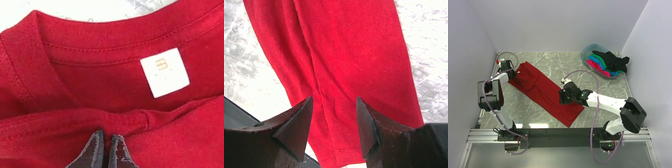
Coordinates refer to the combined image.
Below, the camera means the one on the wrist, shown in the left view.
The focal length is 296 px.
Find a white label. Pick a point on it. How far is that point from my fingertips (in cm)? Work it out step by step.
Where the fingertips would meet: at (109, 141), depth ≈ 14.9 cm
White label: at (164, 77), depth ≈ 17.6 cm
Forward = object depth − fingertip depth = 17.6 − 14.9 = 2.7 cm
Right of the fingertips ≈ 3.1 cm
Down from the fingertips ≈ -3.5 cm
Straight-line distance = √(forward² + right² + down²) = √(2.7² + 3.1² + (-3.5)²) = 5.4 cm
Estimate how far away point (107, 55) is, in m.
0.17
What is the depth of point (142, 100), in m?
0.17
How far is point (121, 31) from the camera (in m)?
0.17
